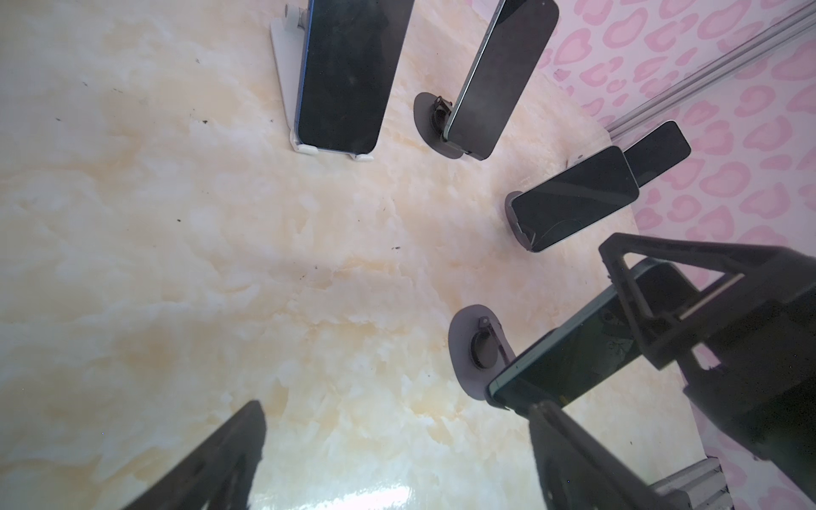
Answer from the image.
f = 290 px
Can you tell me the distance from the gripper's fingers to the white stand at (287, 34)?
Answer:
30.1 cm, roughly.
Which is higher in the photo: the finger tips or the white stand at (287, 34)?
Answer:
In the photo, the white stand at (287, 34) appears higher than the finger tips.
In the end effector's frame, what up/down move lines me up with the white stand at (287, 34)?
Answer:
The TCP, moving up or down in the gripper frame to center on the white stand at (287, 34), needs to go 13.8 cm up.
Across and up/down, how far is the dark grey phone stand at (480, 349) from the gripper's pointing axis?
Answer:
Shift 8.3 cm to the right and 11.4 cm down.
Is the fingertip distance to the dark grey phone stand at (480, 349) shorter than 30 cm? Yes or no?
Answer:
Yes.
